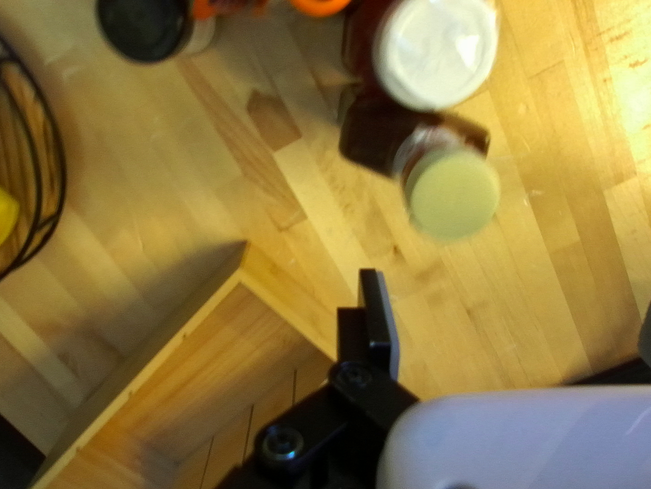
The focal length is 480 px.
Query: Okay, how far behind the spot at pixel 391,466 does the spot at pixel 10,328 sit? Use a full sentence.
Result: Along the depth axis, the spot at pixel 10,328 lies beyond the spot at pixel 391,466 by 369 mm.
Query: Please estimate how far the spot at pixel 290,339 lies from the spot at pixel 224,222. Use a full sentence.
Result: The spot at pixel 290,339 and the spot at pixel 224,222 sit about 126 mm from each other.
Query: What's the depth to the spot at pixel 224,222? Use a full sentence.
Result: The estimated depth of the spot at pixel 224,222 from the camera is 402 mm.
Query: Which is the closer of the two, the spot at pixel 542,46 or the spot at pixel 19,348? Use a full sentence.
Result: Comparing how far the spot at pixel 542,46 and the spot at pixel 19,348 are from the camera, the nearer is the spot at pixel 542,46.
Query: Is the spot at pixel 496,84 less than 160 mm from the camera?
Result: No.
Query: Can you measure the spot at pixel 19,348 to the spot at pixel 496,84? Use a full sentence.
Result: Measured in 3D, the distance from the spot at pixel 19,348 to the spot at pixel 496,84 is 486 mm.
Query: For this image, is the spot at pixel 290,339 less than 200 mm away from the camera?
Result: No.
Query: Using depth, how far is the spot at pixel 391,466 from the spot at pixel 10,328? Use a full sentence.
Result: Measured in 3D, the distance from the spot at pixel 391,466 to the spot at pixel 10,328 is 482 mm.
